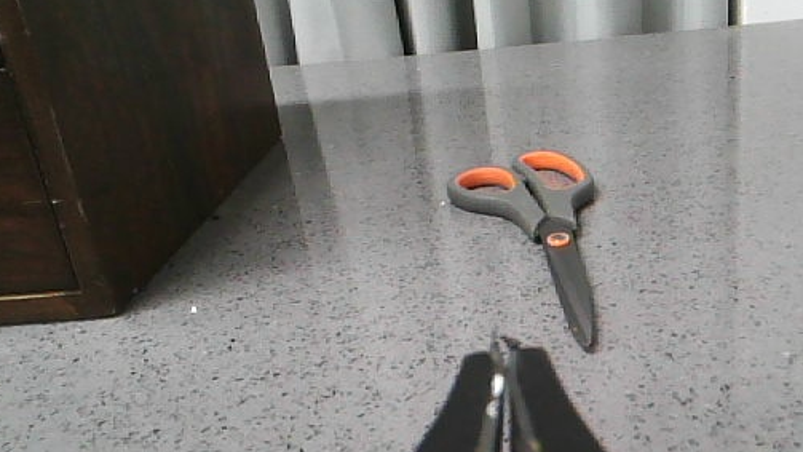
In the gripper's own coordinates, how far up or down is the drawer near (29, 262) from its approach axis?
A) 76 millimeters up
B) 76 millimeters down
B)
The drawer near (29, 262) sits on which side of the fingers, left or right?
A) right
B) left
B)
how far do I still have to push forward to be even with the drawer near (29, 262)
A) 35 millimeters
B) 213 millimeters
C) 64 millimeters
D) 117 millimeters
B)
